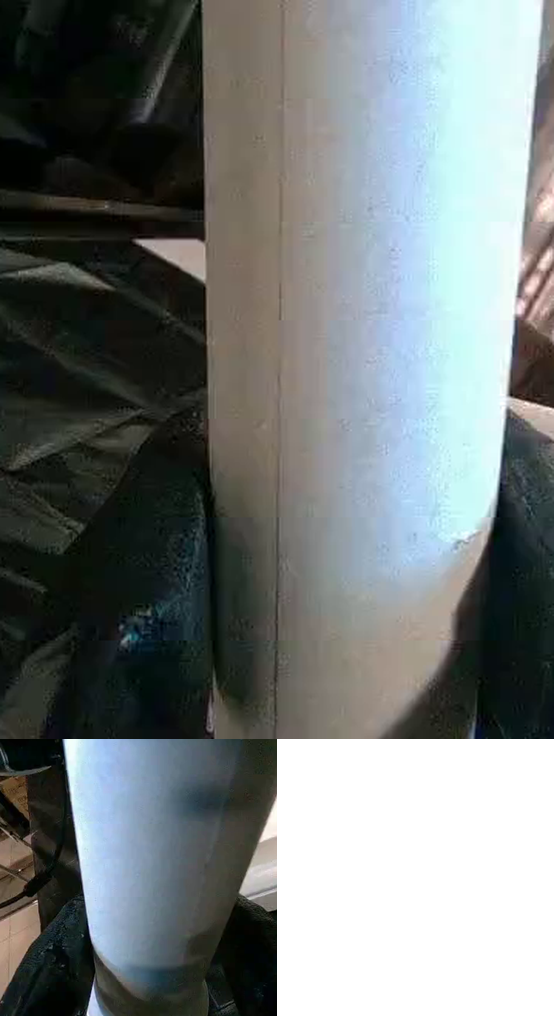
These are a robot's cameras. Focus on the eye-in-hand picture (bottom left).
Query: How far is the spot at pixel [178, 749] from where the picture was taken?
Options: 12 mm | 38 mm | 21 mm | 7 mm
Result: 38 mm
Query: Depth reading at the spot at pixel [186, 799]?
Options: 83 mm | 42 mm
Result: 42 mm
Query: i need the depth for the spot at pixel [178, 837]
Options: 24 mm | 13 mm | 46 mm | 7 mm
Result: 46 mm
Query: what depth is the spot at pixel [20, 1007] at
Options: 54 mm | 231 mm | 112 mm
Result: 54 mm
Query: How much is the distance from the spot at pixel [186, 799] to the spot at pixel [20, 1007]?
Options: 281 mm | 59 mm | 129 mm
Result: 59 mm
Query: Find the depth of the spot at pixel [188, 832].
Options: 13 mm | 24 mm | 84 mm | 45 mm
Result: 45 mm
